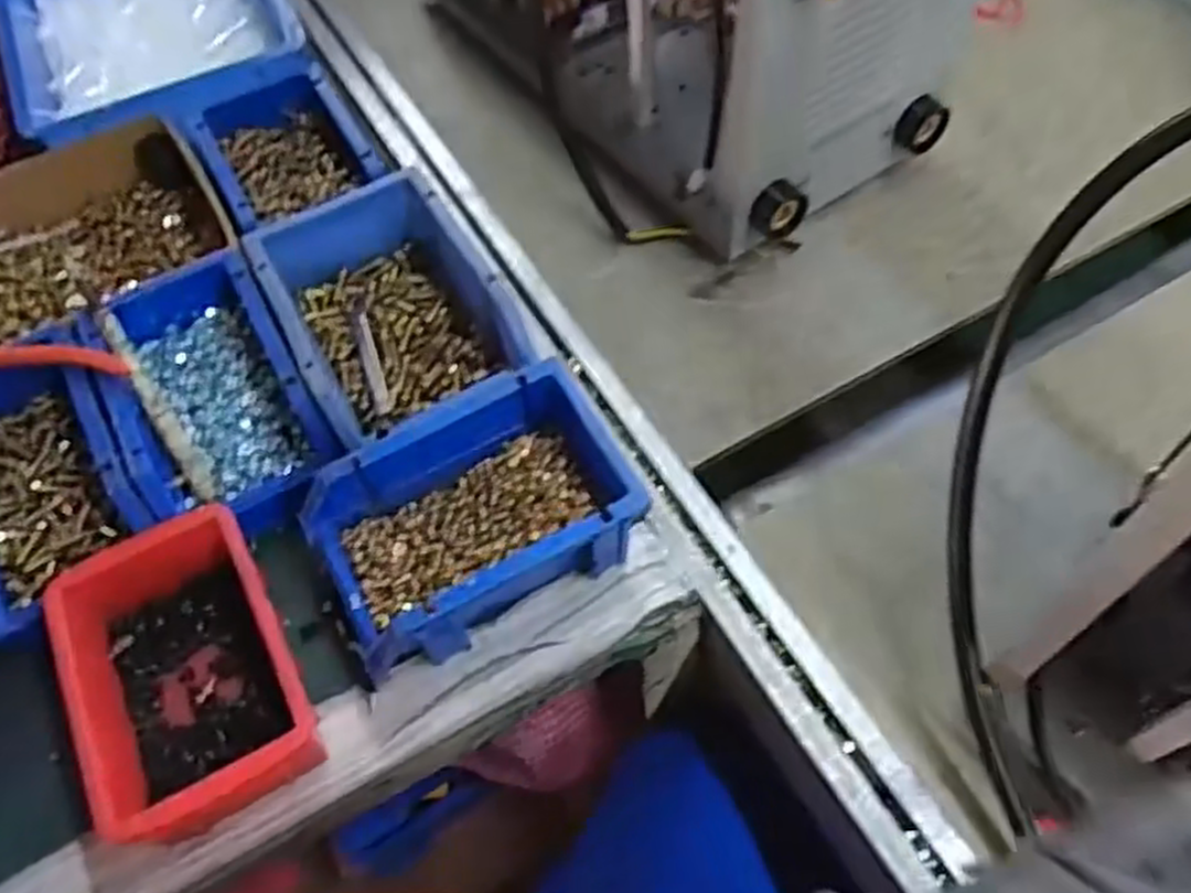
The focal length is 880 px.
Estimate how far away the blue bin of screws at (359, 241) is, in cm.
54.1
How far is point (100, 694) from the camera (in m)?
0.414
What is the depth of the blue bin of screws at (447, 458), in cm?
47.1
